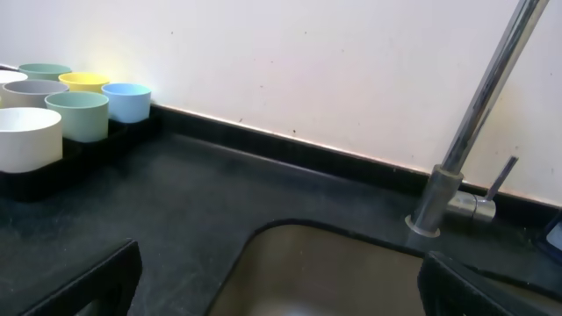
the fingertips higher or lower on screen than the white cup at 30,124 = lower
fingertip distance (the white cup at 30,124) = 39cm
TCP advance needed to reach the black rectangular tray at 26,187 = 19cm
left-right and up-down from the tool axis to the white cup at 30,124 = 30cm left and 5cm down
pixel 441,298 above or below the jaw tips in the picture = below
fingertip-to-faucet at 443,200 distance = 35cm
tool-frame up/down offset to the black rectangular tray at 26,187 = 10cm down
